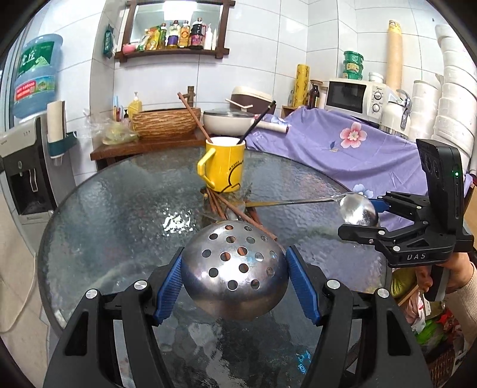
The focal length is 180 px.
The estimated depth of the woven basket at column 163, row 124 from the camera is 0.749 meters.
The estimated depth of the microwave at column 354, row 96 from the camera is 0.779 meters.
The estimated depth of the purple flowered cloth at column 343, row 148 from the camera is 0.799 meters.
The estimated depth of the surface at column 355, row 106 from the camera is 0.800 meters.
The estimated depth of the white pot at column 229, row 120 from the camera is 0.829 meters.
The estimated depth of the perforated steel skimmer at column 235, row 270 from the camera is 0.087 meters.
